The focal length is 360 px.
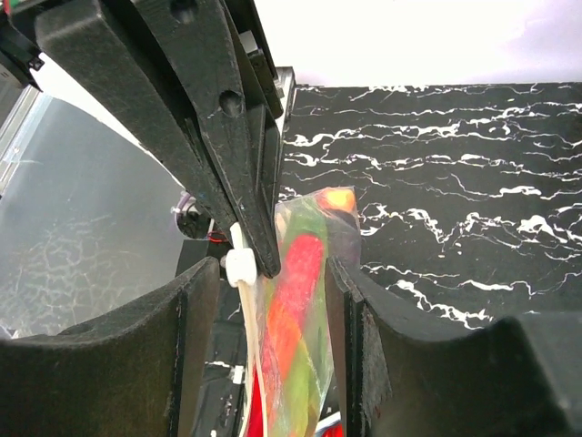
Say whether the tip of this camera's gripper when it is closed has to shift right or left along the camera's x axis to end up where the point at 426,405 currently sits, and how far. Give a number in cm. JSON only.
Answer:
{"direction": "right", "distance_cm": 3.0}

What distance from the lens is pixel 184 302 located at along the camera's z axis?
96mm

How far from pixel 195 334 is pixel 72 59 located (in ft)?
0.29

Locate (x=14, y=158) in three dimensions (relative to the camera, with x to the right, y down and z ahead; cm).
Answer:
(-53.2, -12.1, 67.8)

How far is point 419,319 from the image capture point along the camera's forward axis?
0.08 meters

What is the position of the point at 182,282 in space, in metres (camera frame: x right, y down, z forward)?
(-0.033, 0.018, 0.108)

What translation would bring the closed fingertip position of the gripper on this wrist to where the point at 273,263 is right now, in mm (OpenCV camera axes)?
(0, 2, 14)

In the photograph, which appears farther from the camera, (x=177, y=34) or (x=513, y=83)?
(x=513, y=83)

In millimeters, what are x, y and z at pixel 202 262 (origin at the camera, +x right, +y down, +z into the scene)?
(-33, 15, 132)

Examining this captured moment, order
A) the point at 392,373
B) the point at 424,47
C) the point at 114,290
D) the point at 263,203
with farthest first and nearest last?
the point at 424,47 > the point at 114,290 > the point at 263,203 > the point at 392,373

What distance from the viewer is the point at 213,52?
4.47 inches

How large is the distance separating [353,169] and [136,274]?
1.185 ft

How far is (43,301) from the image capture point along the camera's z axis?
0.53m

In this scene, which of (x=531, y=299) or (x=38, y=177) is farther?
(x=38, y=177)

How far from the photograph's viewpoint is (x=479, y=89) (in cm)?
58.5

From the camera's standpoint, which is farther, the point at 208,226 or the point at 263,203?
the point at 208,226

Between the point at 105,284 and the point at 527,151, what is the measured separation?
65.4 cm

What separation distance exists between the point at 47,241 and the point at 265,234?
0.57 meters

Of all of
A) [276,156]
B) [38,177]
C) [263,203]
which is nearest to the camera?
[263,203]

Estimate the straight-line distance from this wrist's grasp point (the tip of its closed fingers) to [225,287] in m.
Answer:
0.37

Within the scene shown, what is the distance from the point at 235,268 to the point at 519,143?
54.6 centimetres

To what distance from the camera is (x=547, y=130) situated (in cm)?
53.2

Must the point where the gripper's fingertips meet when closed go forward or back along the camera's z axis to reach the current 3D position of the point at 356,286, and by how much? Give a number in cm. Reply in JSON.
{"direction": "back", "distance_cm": 4.4}

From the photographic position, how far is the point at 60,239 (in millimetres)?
577

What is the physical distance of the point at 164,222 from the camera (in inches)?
22.07

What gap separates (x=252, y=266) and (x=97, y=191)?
0.56m

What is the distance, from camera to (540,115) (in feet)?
1.79
